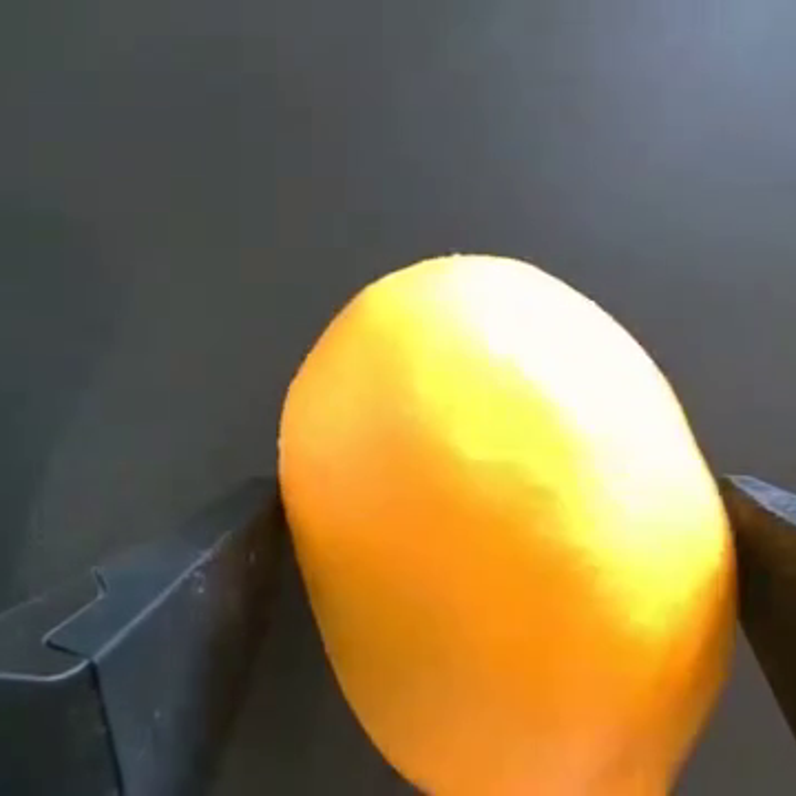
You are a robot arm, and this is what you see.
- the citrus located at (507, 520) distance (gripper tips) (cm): 2.6
